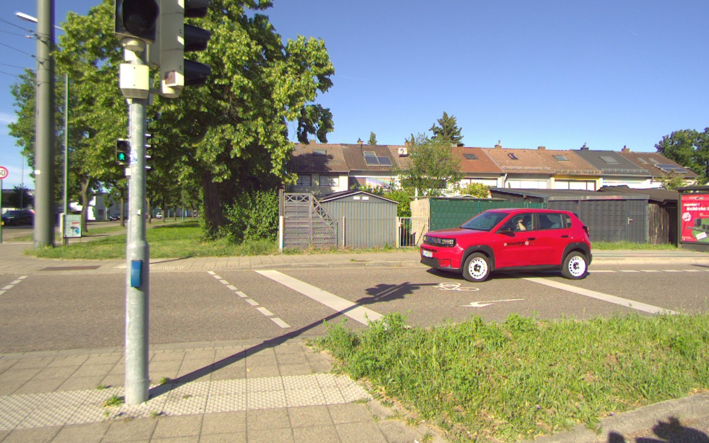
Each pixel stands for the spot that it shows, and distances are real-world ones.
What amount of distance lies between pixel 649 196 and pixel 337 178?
2338cm

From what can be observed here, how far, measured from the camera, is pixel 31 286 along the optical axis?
23.9 feet

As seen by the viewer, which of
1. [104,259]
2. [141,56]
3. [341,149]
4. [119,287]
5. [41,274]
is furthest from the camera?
[341,149]

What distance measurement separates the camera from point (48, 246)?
1278cm

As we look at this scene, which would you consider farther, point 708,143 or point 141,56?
point 708,143

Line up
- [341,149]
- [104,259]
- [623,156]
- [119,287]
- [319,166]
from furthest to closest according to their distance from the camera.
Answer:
[623,156], [341,149], [319,166], [104,259], [119,287]

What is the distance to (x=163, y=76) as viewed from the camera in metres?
3.04

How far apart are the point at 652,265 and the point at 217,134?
12513 millimetres

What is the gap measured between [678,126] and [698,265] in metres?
86.2

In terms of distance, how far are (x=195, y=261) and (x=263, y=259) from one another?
1.69 m

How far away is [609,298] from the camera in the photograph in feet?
24.3

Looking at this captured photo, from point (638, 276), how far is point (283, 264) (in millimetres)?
8167

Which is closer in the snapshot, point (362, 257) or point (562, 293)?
point (562, 293)

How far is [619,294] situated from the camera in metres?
7.77

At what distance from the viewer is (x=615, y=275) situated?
9.77 m

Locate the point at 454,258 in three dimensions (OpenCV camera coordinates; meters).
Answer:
(2.12, 0.75, 9.25)

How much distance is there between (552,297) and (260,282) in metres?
5.15

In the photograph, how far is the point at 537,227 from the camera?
9608mm

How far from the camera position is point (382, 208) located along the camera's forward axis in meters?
14.6

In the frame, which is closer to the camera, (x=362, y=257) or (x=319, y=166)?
(x=362, y=257)

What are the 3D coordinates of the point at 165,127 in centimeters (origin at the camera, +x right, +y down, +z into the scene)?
(-572, -272, 1277)

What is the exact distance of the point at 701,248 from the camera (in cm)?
1540

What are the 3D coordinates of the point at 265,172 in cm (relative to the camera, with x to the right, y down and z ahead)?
(-492, -257, 2342)
